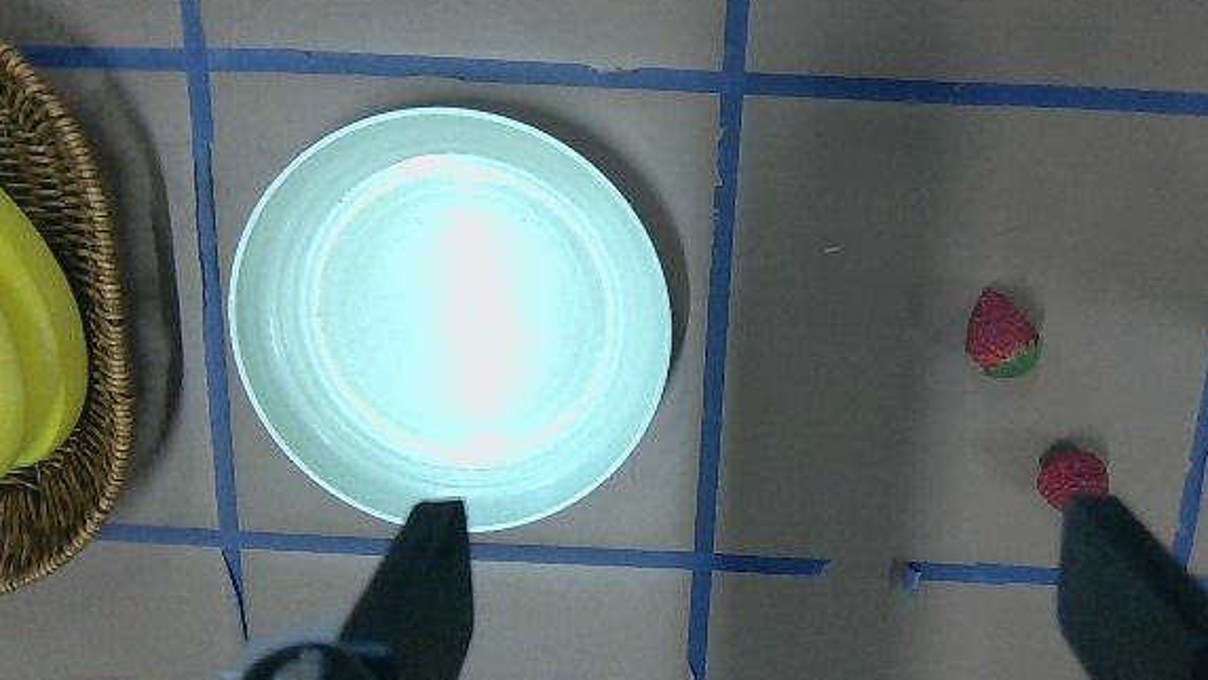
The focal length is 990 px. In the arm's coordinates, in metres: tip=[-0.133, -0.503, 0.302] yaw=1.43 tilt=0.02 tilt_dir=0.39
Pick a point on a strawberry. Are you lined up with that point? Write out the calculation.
Strawberry: pixel (1002, 341)
Where the gripper would land: (727, 225)
Error right in the image ~ 0.120 m
Error up in the image ~ -0.050 m
Image right, in the arm's axes = (cos(yaw), sin(yaw)) = (cos(1.43), sin(1.43)) = (0.140, 0.990)
Image up, in the arm's axes = (-sin(yaw), cos(yaw)) = (-0.990, 0.140)
Move = error right * image right + error up * image up = 0.120 * (0.140, 0.990) + (-0.050) * (-0.990, 0.140) = (0.066, 0.112) m
Goal = tip + move = (-0.133, -0.503) + (0.066, 0.112) = (-0.067, -0.391) m
Length of the move = sqrt(0.066**2 + 0.112**2) = 0.130 m
Lined up (within 0.02 m)? 0.130 >= 0.02, so no
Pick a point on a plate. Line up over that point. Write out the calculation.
Plate: pixel (453, 305)
Where the gripper would land: (727, 225)
Error right in the image ~ -0.127 m
Error up in the image ~ -0.034 m
Image right, in the arm's axes = (cos(yaw), sin(yaw)) = (cos(1.43), sin(1.43)) = (0.140, 0.990)
Image up, in the arm's axes = (-sin(yaw), cos(yaw)) = (-0.990, 0.140)
Move = error right * image right + error up * image up = -0.127 * (0.140, 0.990) + (-0.034) * (-0.990, 0.140) = (0.016, -0.130) m
Goal = tip + move = (-0.133, -0.503) + (0.016, -0.130) = (-0.117, -0.633) m
Length of the move = sqrt(0.016**2 + (-0.130)**2) = 0.131 m
Lined up to begin with (within 0.02 m)? 0.131 >= 0.02, so no
